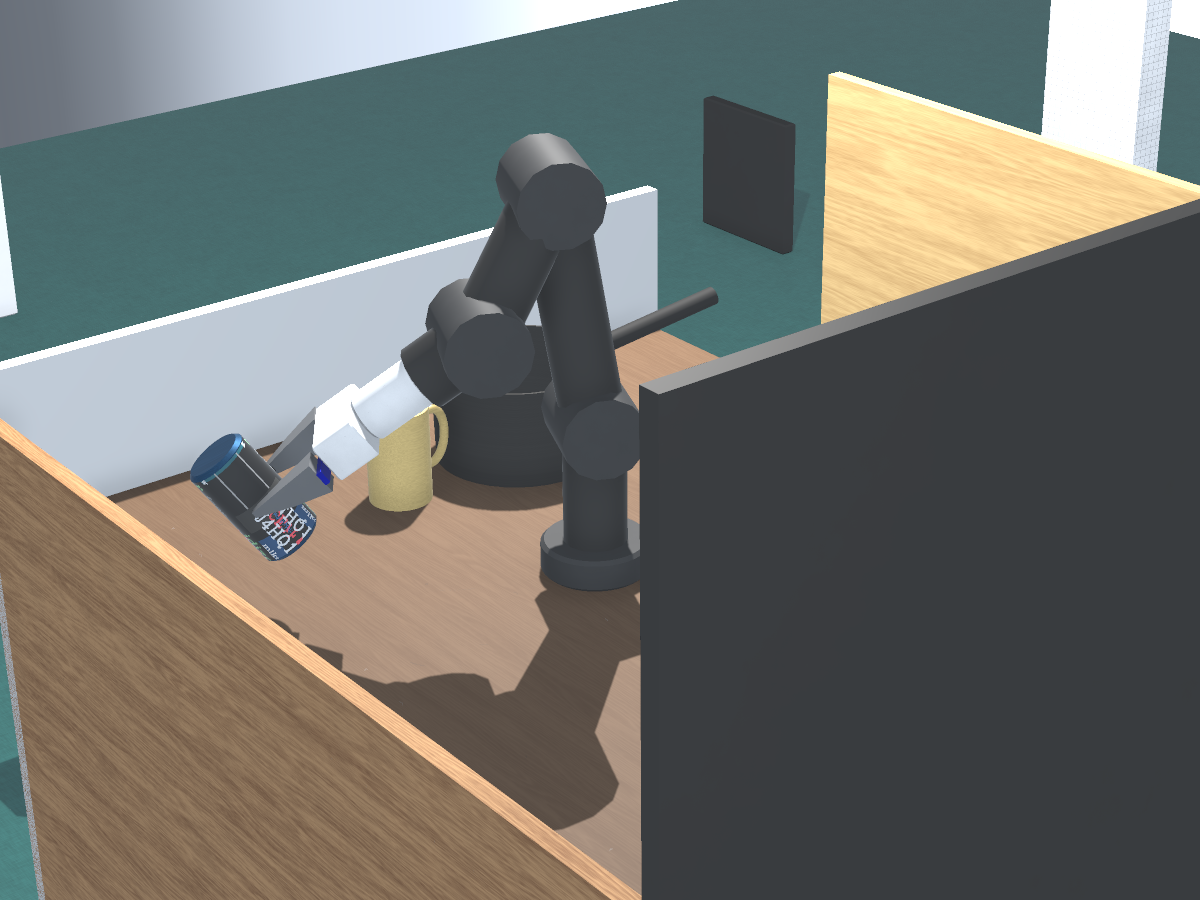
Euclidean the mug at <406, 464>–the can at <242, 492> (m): 0.30
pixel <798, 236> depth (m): 6.01
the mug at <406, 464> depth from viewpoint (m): 2.56
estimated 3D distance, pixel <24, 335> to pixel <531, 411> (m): 3.16
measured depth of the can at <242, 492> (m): 2.29
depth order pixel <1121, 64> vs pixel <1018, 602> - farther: pixel <1121, 64>
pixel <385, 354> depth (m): 2.80
